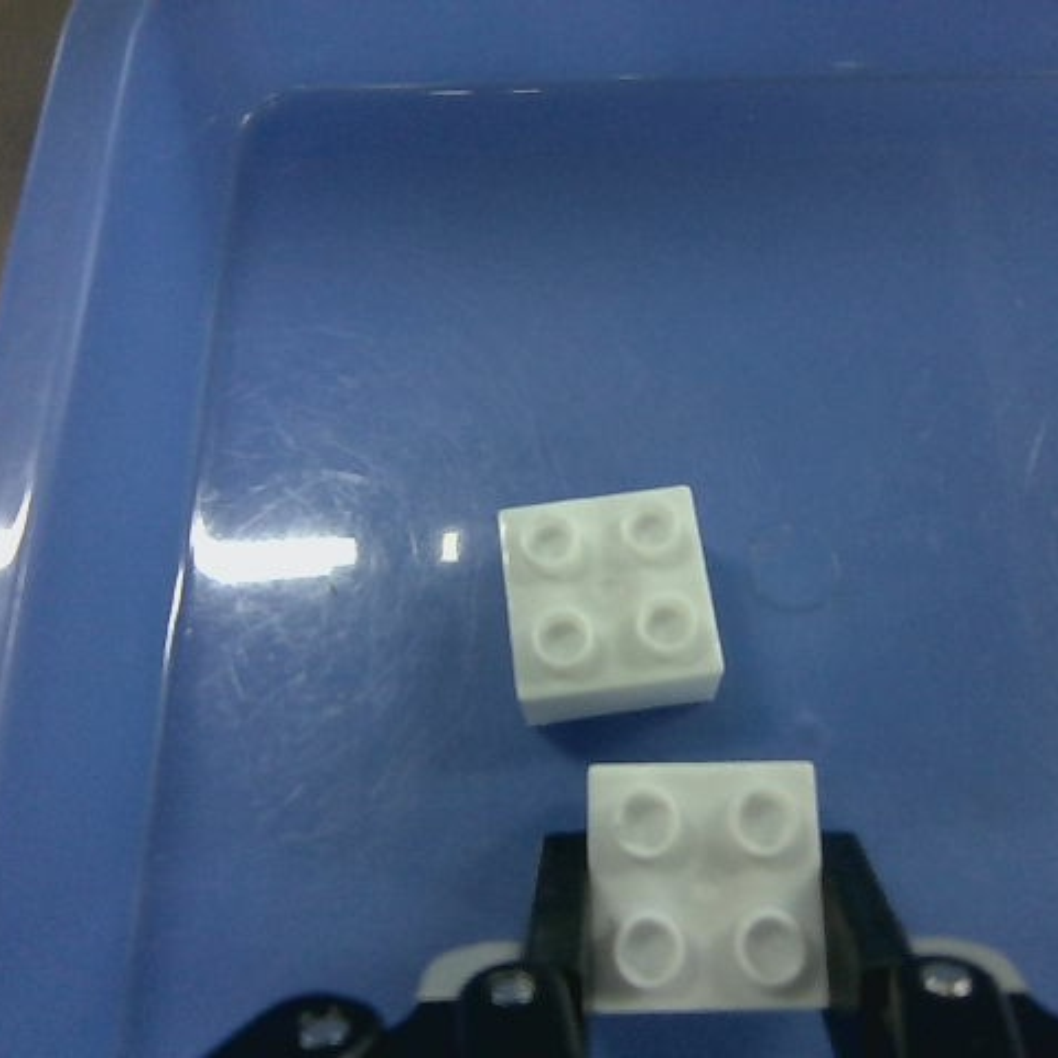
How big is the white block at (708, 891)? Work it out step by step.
Actual size ≈ 3.0 cm
Edge pixels: (708, 765), (708, 1008)
Apparent size = 1008 − 765 = 243 px
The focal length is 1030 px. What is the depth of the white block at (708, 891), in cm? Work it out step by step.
Distance from the camera = focal length × actual size / apparent size = 1030 × 3.0 / 243 = 12.7 cm
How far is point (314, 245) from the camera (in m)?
0.209
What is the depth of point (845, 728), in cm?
17.2
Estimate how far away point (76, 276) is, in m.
0.172
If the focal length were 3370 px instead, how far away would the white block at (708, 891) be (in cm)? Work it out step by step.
Distance from the camera = focal length × actual size / apparent size = 3370 × 3.0 / 243 = 41.6 cm
